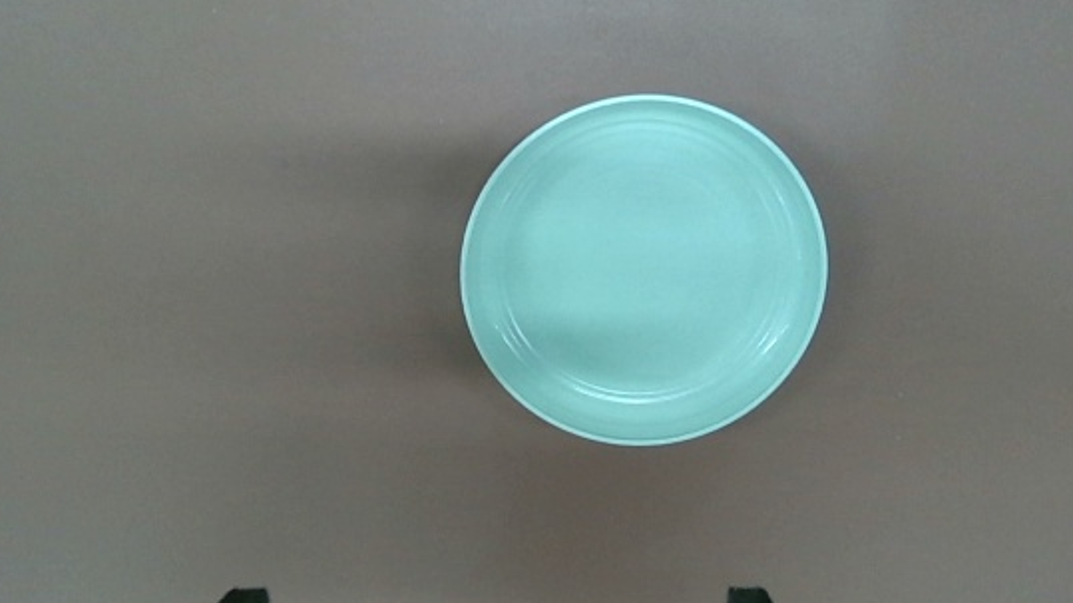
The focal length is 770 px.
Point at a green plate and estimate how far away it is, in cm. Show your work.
Pixel: (643, 269)
Edge pixels: (462, 270), (827, 270)
Size in the image = 827 − 462 = 365 px
Real size ≈ 19.6 cm
Depth = focal length × real size ÷ size in the image = 770 × 19.6 ÷ 365 = 41.3 cm
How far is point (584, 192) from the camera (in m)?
0.424
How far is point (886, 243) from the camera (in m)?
0.430
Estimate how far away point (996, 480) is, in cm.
47.4
